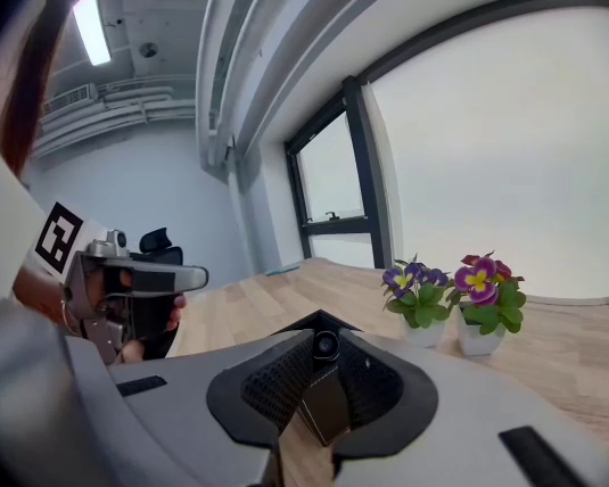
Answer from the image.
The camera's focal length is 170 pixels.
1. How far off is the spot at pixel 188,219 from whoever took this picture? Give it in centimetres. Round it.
About 211 centimetres.
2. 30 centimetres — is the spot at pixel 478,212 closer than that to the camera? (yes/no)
no
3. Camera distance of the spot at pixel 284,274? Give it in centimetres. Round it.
84 centimetres.
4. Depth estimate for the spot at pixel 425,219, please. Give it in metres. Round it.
Maybe 0.72 metres.
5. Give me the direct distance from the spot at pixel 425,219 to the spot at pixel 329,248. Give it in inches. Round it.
It comes to 32 inches.
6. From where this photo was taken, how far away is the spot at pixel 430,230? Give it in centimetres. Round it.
About 70 centimetres.
